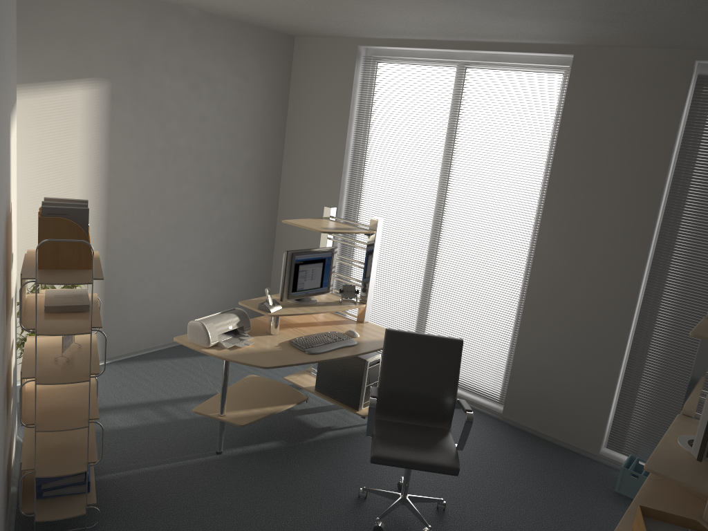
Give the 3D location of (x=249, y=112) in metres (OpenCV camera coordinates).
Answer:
(-1.00, -1.46, 5.83)

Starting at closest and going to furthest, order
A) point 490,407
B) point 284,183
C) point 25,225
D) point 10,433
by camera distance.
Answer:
point 10,433 → point 25,225 → point 490,407 → point 284,183

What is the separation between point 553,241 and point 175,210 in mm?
3215

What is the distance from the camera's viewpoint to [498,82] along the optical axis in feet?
16.1

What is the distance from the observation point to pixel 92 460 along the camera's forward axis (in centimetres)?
321

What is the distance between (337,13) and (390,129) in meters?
1.38

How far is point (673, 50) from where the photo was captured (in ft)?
13.4

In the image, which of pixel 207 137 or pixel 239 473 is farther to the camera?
pixel 207 137

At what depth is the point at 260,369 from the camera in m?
5.50

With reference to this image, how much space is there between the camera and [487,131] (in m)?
5.13

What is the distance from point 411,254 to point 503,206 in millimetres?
999

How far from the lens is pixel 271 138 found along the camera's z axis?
6.14 m

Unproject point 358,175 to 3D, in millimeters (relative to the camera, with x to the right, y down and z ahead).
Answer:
(44, -872, 5972)

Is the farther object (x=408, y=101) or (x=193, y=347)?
(x=408, y=101)

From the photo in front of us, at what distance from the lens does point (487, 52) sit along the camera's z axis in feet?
16.3

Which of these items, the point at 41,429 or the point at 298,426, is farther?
the point at 298,426

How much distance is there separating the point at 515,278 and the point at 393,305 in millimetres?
1248

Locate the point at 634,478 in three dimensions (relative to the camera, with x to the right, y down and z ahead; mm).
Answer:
(1913, 1451, 4184)

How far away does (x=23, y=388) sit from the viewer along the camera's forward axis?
3.10 m

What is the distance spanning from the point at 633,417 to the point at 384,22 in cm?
346

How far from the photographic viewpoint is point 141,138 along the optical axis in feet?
16.4

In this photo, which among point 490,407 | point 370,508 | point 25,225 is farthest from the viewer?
point 490,407

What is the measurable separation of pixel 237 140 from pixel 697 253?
3.96m
